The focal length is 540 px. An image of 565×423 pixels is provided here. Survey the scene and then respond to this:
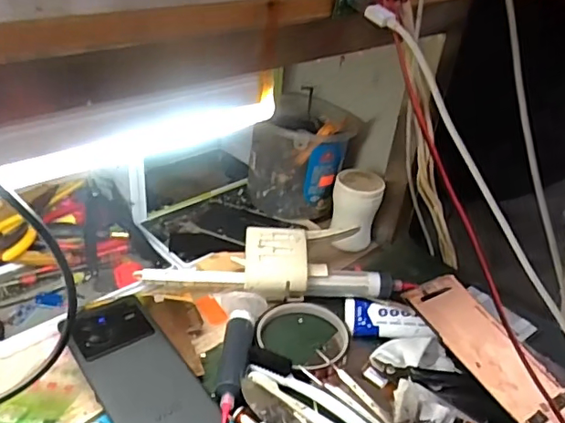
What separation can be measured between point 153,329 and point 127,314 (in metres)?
0.028

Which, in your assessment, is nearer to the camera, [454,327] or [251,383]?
[251,383]

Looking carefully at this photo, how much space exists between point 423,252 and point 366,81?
0.210 meters

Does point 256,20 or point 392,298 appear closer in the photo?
point 256,20

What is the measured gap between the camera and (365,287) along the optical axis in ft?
1.717

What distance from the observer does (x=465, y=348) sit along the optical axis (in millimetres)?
472

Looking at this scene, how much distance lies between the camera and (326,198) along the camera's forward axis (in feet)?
2.046

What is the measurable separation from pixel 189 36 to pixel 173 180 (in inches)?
15.30

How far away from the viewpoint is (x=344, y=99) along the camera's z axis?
2.116ft

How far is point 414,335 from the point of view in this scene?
1.620 feet

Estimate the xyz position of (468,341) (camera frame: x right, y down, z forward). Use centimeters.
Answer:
(16.6, 11.6, 47.9)

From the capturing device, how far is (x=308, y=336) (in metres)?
0.504

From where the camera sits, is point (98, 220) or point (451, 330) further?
point (98, 220)

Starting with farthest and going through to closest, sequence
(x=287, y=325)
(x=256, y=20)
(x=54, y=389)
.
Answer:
(x=287, y=325)
(x=54, y=389)
(x=256, y=20)

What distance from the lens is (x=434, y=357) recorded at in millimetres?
491

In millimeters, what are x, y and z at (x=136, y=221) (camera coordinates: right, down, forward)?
(-163, 11, 599)

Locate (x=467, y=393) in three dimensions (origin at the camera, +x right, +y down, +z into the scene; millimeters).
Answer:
(155, 153, 451)

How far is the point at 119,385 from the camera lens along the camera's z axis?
0.426 meters

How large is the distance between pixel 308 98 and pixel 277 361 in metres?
0.339

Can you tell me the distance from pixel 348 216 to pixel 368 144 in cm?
10.4

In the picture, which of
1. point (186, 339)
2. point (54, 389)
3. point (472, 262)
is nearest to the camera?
point (54, 389)

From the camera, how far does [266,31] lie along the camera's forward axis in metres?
0.346

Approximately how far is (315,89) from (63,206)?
32.6 cm
